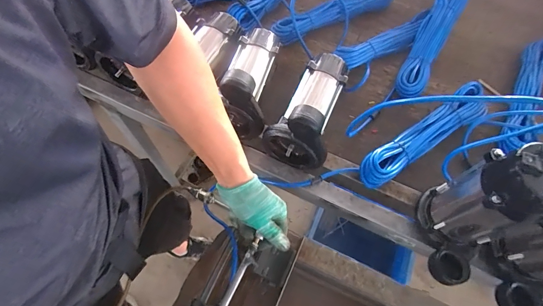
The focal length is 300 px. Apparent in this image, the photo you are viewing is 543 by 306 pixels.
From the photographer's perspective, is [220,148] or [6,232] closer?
[6,232]

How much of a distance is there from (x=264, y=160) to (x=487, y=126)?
0.482 meters

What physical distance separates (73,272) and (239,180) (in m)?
0.225

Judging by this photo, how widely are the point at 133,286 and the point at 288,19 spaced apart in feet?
3.701

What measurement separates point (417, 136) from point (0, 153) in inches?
24.02

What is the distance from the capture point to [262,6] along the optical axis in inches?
29.55

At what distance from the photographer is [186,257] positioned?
1.183 m

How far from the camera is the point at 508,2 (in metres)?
0.860

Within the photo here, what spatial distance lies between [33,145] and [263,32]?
1.732 ft

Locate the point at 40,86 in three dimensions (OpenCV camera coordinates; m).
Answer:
(-0.163, -0.047, 0.206)

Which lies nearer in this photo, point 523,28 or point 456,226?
point 456,226

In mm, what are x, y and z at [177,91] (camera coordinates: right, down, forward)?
(-123, -80, 385)

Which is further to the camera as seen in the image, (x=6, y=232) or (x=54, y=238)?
(x=54, y=238)

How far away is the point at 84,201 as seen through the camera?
1.021 ft

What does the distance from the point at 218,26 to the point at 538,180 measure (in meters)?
0.589

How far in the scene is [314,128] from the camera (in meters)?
0.476

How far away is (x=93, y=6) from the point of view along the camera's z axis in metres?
0.255

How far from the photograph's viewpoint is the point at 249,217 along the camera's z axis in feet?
1.469

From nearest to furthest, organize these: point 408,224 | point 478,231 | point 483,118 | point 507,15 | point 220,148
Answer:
1. point 220,148
2. point 478,231
3. point 408,224
4. point 483,118
5. point 507,15

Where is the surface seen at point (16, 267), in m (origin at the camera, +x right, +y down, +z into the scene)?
(-0.222, 0.099, 0.257)

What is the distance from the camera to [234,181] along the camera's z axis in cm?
44.6

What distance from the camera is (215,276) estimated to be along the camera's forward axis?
0.529 m

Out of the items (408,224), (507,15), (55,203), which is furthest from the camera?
(507,15)
